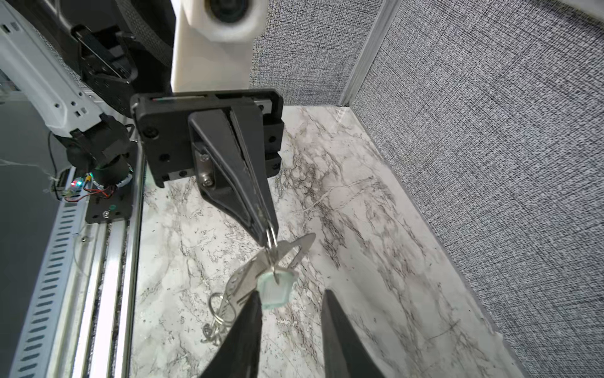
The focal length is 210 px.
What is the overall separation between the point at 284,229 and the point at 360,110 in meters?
0.600

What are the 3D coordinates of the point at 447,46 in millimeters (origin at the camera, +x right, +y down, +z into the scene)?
(405, -329, 550)

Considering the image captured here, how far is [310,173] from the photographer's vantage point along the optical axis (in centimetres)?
61.4

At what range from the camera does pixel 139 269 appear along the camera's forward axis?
1.256 feet

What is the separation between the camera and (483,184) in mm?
513

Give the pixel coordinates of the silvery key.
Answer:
(299, 246)

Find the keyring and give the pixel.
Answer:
[271,233]

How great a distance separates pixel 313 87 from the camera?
2.746 ft

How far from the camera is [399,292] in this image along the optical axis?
472 millimetres

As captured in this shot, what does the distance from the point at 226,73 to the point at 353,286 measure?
0.457 m

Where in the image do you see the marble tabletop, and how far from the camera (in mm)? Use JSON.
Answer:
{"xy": [343, 196], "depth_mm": 594}

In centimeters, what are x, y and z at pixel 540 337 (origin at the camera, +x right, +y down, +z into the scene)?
(52.1, 30.7, 44.3)

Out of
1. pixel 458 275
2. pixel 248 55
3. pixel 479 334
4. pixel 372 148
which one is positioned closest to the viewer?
pixel 248 55

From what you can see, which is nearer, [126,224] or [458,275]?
[126,224]

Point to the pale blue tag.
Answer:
(276, 291)

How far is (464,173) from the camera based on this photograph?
54.8 cm

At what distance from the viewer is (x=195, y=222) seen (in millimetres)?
454

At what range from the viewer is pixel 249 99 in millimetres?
147

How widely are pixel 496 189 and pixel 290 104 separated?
68.8 centimetres

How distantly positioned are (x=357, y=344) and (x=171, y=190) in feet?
1.687

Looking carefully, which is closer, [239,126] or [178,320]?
[239,126]

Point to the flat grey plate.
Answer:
[240, 281]
